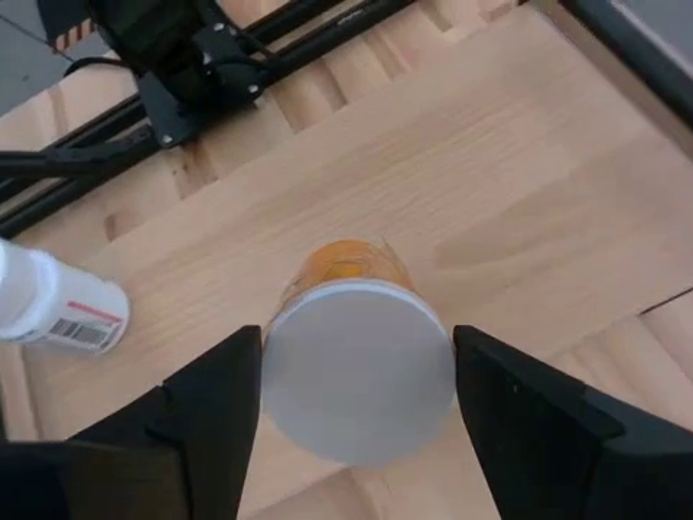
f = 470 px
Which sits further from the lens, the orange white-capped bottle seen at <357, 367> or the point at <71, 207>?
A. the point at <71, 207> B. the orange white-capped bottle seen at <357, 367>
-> A. the point at <71, 207>
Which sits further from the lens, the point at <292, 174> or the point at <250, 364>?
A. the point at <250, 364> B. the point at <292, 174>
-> B. the point at <292, 174>
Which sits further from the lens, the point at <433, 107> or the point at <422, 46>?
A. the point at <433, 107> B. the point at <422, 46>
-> B. the point at <422, 46>
